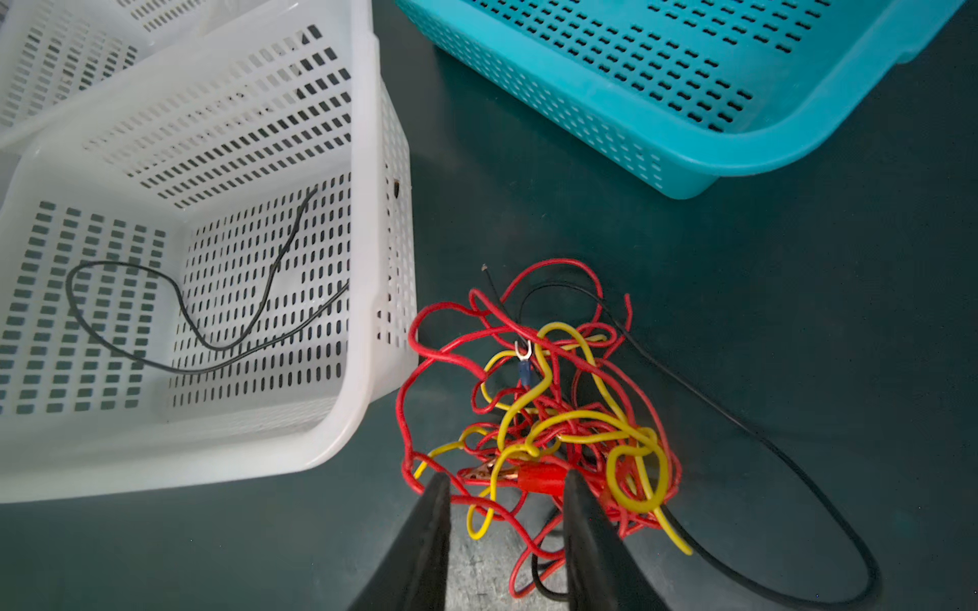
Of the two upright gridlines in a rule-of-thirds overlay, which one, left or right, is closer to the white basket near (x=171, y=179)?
Left
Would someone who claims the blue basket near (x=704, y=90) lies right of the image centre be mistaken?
No
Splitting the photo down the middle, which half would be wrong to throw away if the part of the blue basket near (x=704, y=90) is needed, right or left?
Right
